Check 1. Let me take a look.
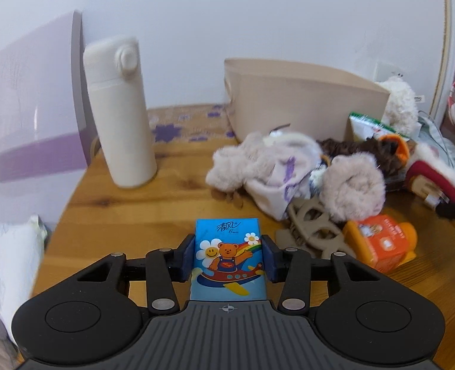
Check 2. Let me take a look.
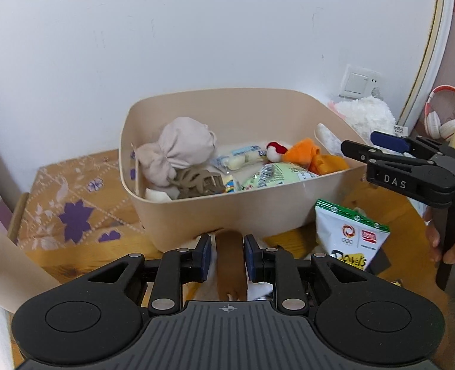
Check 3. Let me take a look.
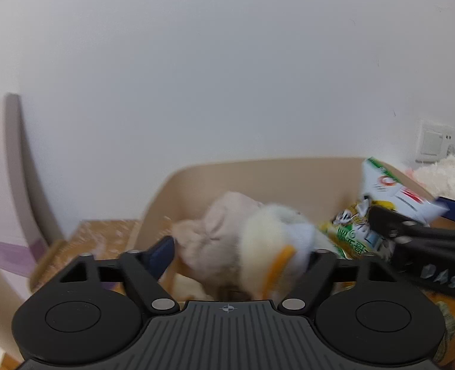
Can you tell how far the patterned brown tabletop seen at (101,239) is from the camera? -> 33.3 cm.
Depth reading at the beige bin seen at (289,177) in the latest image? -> 27.8 cm.
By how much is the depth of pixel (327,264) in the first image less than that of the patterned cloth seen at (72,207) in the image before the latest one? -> 19.3 cm.
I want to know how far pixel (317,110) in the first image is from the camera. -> 28.9 cm.
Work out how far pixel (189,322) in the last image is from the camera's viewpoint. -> 5.3 cm.
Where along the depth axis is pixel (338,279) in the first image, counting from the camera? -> 7.2 cm.
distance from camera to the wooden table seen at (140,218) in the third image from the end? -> 22.7 cm.
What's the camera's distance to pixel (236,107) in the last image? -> 29.9 cm.
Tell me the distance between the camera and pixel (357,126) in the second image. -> 34.9 cm.
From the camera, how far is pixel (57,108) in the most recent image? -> 28.4 cm.
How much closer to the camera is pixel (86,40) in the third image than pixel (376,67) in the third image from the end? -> 23.9 cm.
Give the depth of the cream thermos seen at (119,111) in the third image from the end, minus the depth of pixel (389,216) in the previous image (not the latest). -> -11.3 cm.
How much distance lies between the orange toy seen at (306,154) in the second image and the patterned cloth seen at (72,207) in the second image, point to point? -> 35.1 cm.
